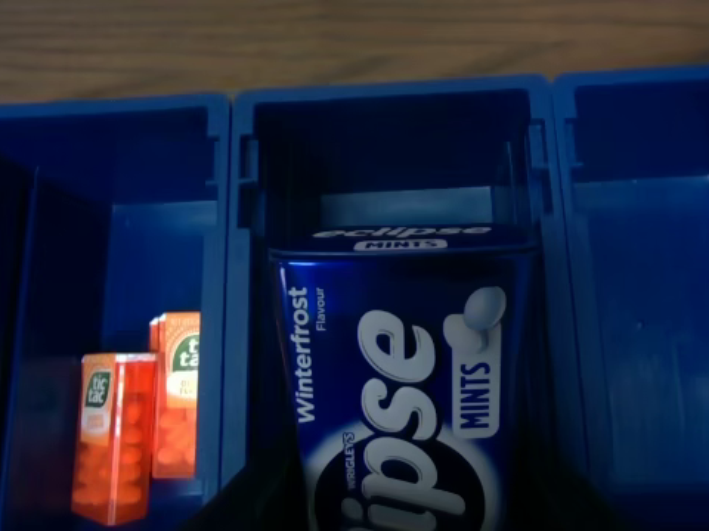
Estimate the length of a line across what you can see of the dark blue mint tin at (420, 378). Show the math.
Real span ≈ 3.1 cm
Edge pixels: (290, 378), (516, 378)
Span in pixels = 516 - 290 = 226 px
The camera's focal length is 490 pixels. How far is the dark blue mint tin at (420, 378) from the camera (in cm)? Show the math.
Depth = focal length × real span / span in pixels = 490 × 3.1 / 226 = 6.7 cm
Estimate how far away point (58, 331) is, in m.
0.184
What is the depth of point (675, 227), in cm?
21.8
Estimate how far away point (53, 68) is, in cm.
25.3
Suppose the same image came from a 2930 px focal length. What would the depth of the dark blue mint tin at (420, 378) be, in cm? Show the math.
Depth = focal length × real span / span in pixels = 2930 × 3.1 / 226 = 40.2 cm
